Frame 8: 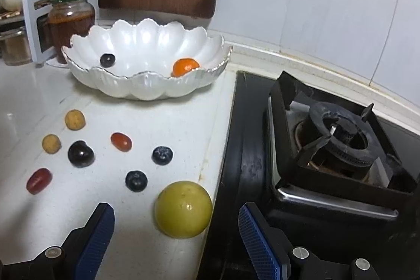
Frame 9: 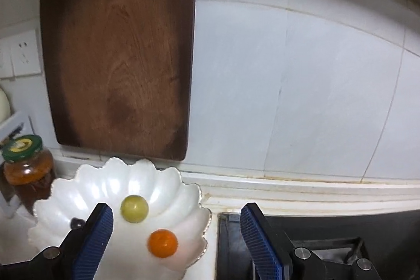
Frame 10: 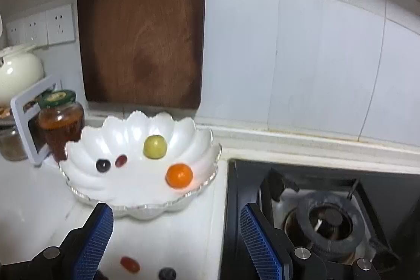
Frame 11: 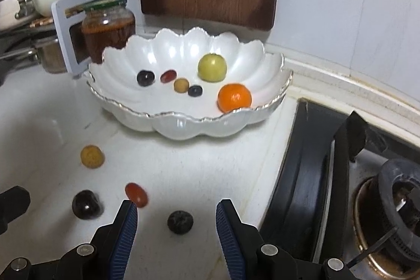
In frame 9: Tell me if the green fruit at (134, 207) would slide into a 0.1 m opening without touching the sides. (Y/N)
Y.
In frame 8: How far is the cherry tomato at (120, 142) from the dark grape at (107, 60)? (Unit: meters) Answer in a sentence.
The real-world distance between the cherry tomato at (120, 142) and the dark grape at (107, 60) is approximately 0.212 m.
